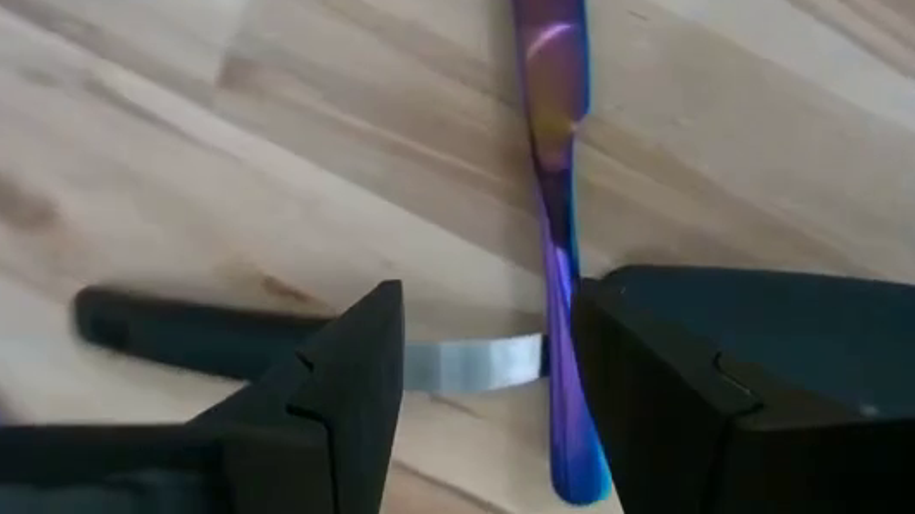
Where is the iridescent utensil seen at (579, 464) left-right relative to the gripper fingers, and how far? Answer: 3.4 cm to the right
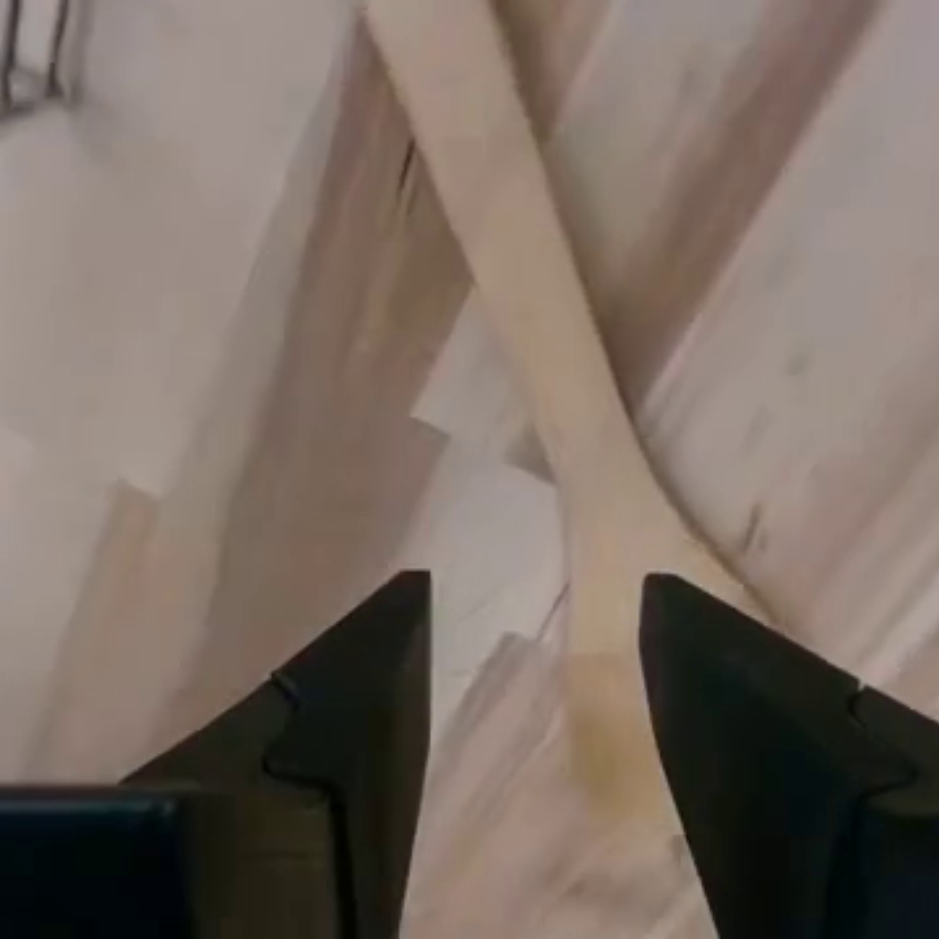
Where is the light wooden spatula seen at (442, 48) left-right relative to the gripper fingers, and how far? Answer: 1.3 cm to the left
